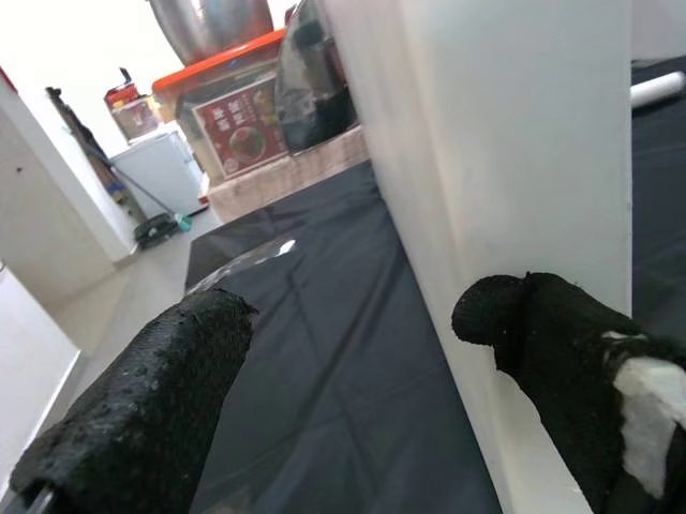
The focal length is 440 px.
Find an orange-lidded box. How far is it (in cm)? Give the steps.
Position in the image: (230, 112)
Edge pixels: (216, 55), (260, 165)
Span in the image = √((260 - 216)² + (165 - 55)²) = 118 px
Actual span ≈ 26.4 cm
Depth = focal length × actual span / span in the image = 440 × 26.4 / 118 = 98.4 cm
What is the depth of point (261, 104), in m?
1.04
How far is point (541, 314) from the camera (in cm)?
8.0
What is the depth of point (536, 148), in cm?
8.6
